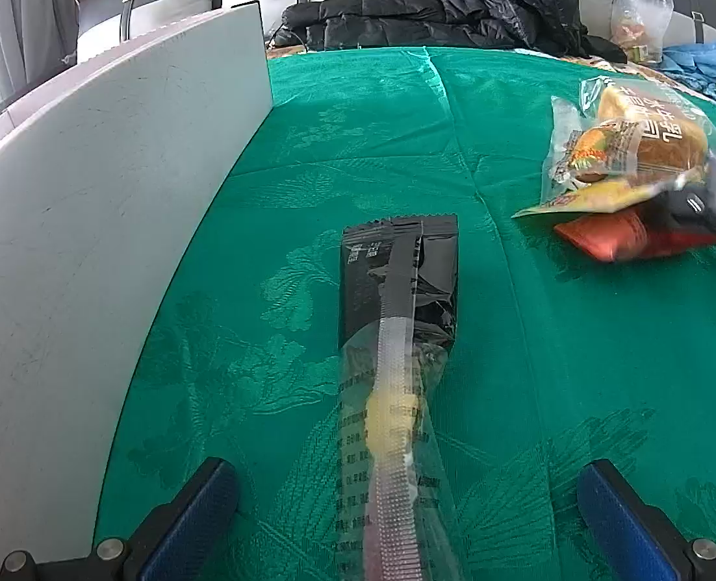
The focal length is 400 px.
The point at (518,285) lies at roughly 0.15 m from the camera.
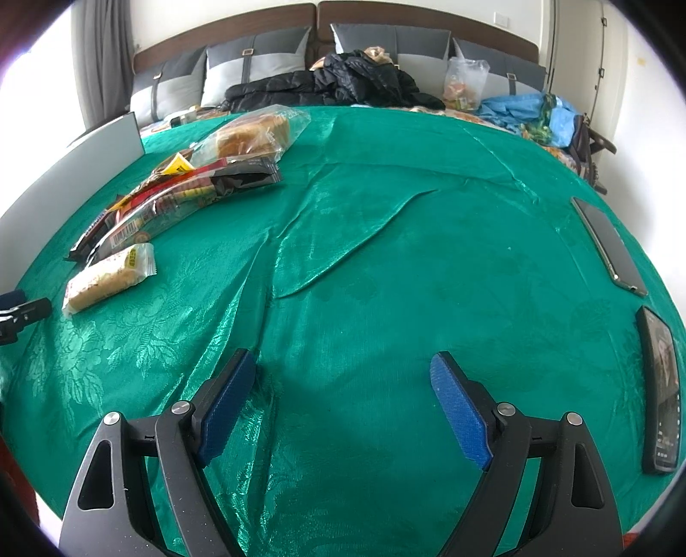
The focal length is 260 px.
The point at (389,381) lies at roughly 0.11 m from the camera.
